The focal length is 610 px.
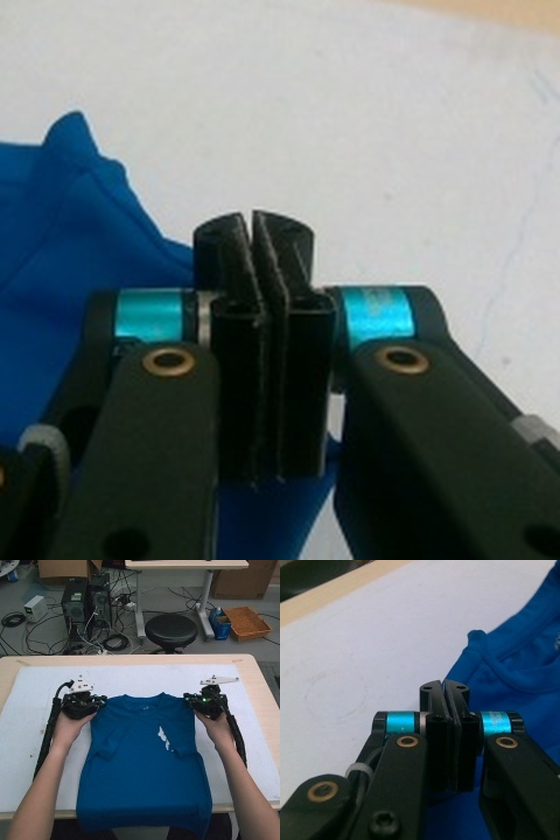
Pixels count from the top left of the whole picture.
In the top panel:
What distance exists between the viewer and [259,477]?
3.59 inches

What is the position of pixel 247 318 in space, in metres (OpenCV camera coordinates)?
(-0.005, 0.005, 0.084)

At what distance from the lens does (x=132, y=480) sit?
0.176 ft

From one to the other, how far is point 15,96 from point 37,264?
13.0cm

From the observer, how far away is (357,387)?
0.075 metres

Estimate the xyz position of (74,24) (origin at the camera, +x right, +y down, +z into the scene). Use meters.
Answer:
(-0.105, -0.131, 0.296)

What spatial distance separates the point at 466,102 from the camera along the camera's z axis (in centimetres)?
25.4

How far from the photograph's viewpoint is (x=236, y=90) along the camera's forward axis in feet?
0.854

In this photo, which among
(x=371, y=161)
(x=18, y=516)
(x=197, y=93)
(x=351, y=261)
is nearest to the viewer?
(x=18, y=516)

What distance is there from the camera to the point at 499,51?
0.274 m

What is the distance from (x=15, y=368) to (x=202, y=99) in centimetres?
14.4

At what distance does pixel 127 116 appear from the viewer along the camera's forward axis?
0.823 feet

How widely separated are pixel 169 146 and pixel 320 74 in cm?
7.6

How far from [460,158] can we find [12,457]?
20.9cm

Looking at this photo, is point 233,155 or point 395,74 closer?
point 233,155

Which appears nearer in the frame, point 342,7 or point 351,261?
point 351,261

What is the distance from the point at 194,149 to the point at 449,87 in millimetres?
107

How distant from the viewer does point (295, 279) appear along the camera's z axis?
0.306 feet

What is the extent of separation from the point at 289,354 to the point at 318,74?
206mm

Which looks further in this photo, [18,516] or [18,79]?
[18,79]

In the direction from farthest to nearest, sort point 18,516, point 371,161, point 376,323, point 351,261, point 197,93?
1. point 197,93
2. point 371,161
3. point 351,261
4. point 376,323
5. point 18,516

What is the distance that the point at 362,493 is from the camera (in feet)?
0.245

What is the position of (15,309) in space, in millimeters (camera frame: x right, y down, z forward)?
(-78, 9, 170)
